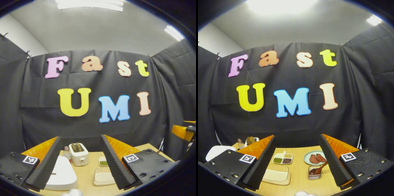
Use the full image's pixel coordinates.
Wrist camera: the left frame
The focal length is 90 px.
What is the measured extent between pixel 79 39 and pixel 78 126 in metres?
2.310

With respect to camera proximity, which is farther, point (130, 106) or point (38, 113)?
point (130, 106)

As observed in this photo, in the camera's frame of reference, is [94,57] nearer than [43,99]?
No

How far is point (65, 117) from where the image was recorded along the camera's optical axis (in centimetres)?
68.0

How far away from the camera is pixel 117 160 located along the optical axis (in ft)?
0.224

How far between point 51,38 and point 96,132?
8.699ft

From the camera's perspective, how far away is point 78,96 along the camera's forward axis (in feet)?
2.368

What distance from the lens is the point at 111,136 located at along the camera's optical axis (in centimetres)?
73.4

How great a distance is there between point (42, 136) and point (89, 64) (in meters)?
0.910

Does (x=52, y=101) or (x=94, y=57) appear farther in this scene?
(x=94, y=57)

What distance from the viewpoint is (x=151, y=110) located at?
82.4 centimetres

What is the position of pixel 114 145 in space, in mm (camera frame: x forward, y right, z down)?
(106, 28, 75)

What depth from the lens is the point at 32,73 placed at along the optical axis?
0.666 m

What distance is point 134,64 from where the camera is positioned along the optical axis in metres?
0.841

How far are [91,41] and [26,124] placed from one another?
243.0 centimetres

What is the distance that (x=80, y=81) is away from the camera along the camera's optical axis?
0.736 metres

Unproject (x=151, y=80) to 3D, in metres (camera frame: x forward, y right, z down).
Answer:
(0.864, 0.646, -0.231)
